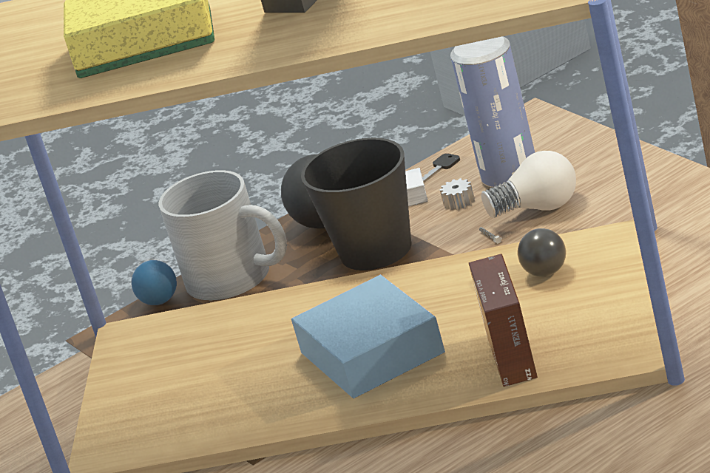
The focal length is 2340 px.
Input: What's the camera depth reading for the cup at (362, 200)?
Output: approx. 1.97 metres
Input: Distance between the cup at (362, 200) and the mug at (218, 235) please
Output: approx. 0.13 metres
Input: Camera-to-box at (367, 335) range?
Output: approx. 1.84 metres
